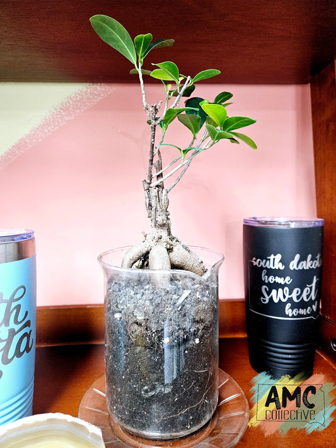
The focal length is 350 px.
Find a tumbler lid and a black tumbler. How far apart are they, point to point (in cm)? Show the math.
Tumbler lid: pixel (283, 222), depth ≈ 37.5 cm
Black tumbler: pixel (282, 292), depth ≈ 37.0 cm
Offset in the image plane ≈ 7.5 cm
Depth offset = 37.5 - 37.0 = 0.5 cm
Total distance = √(offset in the image plane² + depth offset²) = √(7.5² + 0.5²) = 7.5 cm
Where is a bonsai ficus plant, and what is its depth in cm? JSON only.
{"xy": [158, 122], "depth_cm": 31.3}
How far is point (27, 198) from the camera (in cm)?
46.0
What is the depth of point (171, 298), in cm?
29.3
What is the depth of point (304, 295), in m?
0.37
